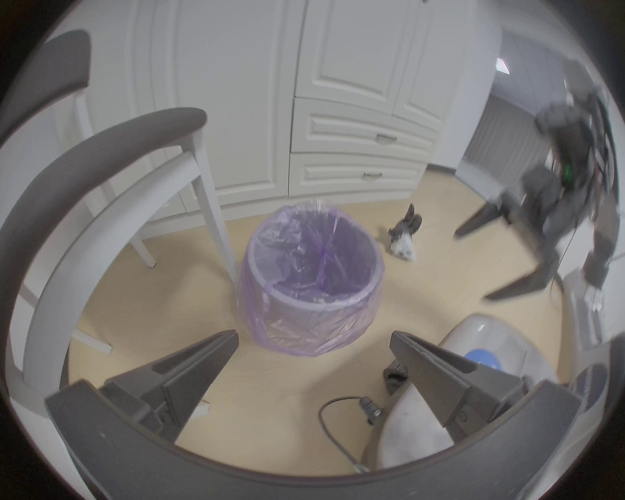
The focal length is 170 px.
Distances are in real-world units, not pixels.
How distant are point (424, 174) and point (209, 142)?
181.5 cm

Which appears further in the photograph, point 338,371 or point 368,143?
point 368,143

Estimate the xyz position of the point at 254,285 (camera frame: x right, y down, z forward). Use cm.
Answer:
(-8.4, 5.2, 23.9)

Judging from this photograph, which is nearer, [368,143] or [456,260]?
[368,143]

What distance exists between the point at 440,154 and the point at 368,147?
5.462ft

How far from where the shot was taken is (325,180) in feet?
2.20

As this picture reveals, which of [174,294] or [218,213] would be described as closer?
[218,213]

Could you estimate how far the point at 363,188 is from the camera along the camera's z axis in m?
0.78

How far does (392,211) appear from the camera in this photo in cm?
84.2

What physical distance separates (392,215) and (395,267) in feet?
1.15

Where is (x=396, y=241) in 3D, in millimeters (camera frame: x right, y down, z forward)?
(324, -38, 603)

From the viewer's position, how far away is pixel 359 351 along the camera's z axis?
1.269ft

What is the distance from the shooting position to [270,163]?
0.54 metres

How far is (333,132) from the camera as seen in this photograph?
518 millimetres

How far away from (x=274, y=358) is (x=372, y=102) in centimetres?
85.4

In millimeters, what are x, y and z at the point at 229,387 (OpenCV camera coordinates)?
(-187, 312, 295)

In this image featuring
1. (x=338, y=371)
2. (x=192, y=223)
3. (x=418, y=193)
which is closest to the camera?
(x=338, y=371)

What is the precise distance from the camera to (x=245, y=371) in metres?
0.33

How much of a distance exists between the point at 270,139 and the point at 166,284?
0.57 metres

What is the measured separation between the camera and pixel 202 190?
0.784 ft

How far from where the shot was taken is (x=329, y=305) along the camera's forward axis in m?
0.22

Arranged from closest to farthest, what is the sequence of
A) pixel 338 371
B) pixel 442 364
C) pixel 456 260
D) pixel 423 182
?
pixel 442 364 < pixel 338 371 < pixel 456 260 < pixel 423 182

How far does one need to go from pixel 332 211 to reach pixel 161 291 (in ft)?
1.84
